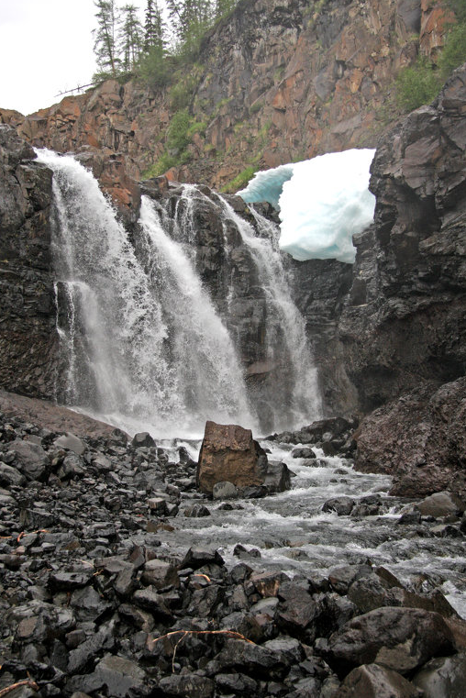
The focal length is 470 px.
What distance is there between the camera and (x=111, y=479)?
9009mm

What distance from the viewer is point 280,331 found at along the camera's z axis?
21506 millimetres

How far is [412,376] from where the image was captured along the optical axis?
15439mm

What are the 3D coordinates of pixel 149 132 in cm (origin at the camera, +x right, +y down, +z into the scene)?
(-676, -1764, 3854)

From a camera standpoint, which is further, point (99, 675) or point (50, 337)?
point (50, 337)

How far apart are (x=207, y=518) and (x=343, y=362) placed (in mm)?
13271

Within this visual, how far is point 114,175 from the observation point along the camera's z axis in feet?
66.3

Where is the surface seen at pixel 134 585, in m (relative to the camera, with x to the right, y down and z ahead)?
(-0.87, 2.09, 4.18)

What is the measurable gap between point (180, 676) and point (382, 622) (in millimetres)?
1465

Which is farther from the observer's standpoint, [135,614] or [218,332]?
[218,332]

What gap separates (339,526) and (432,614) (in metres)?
3.92

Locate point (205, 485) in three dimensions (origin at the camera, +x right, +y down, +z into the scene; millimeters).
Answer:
(-557, 2815, 9748)

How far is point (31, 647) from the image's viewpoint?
3297mm

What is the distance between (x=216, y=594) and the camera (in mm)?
4214

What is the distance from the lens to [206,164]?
35.1 metres

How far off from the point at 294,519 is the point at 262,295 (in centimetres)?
1495

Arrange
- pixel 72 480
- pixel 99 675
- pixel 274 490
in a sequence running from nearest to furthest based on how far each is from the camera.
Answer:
1. pixel 99 675
2. pixel 72 480
3. pixel 274 490

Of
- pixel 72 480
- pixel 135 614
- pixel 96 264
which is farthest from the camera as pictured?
pixel 96 264

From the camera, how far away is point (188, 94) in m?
39.6

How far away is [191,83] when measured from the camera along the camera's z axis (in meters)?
40.0

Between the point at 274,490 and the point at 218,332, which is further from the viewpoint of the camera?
the point at 218,332

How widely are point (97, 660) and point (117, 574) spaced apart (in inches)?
38.9

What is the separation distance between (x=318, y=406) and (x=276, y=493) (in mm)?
11262
